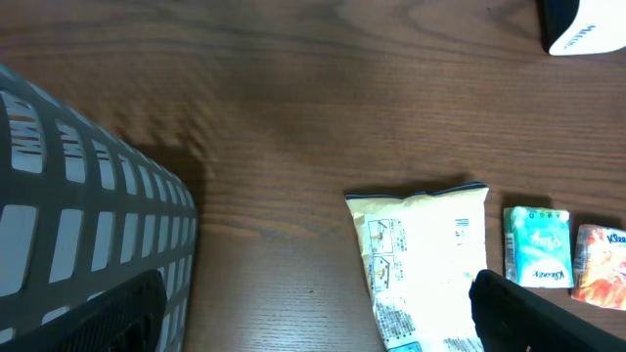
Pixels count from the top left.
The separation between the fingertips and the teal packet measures 28.8 cm.
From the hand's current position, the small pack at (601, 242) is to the right.
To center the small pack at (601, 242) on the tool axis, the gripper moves 26.8 cm right and 11.3 cm down.
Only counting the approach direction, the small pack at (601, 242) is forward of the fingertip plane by 16.7 cm.
